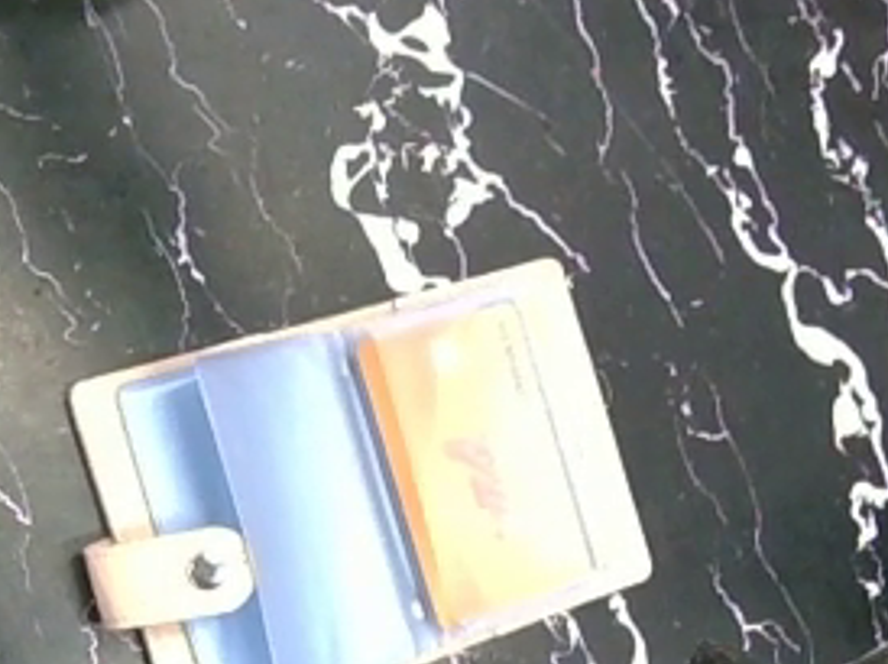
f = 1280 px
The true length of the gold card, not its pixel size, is 8.7 centimetres.
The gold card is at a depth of 36.9 centimetres.
